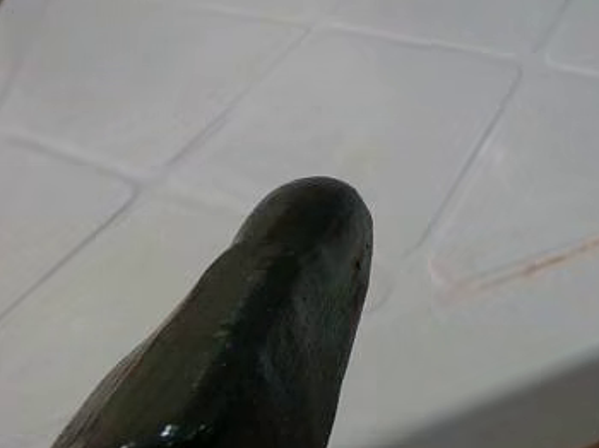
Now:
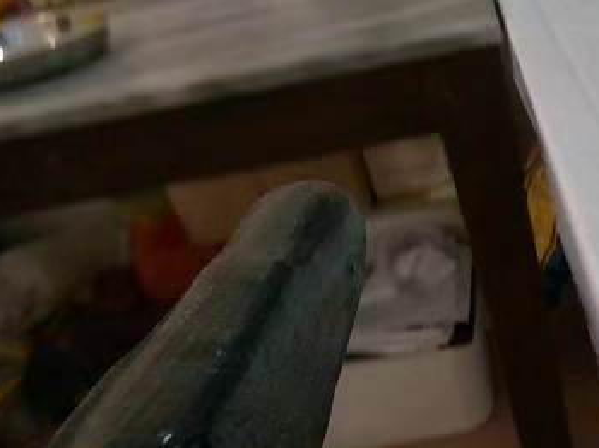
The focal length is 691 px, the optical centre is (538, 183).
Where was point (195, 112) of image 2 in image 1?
out of view
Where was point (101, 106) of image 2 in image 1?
out of view
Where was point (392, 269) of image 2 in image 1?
hidden
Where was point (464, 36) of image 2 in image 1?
out of view
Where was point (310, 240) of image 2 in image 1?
on the gripper
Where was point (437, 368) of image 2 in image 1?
hidden
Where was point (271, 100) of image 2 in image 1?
out of view
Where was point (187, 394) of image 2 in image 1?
on the gripper
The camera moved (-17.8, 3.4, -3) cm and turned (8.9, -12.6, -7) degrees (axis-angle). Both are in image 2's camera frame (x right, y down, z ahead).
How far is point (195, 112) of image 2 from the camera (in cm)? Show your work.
Match in image 1: out of view, so can't triangulate
Estimated depth ≈ 53.4 cm
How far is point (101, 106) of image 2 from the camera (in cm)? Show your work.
Match in image 1: out of view, so can't triangulate
Estimated depth ≈ 52.2 cm
